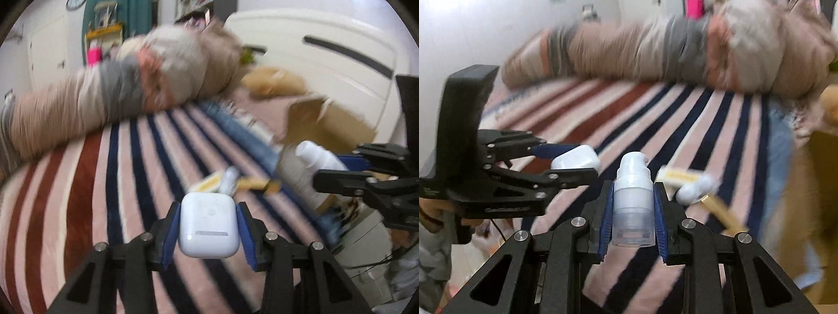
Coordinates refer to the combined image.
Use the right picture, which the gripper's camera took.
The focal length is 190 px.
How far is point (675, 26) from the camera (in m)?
0.57
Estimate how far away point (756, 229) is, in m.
0.22
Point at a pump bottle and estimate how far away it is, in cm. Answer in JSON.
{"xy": [632, 202], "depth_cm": 10.5}
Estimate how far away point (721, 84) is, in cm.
56.5
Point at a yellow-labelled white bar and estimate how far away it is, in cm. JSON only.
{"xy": [677, 175], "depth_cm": 31.4}
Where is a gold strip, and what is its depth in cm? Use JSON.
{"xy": [722, 213], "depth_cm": 24.0}
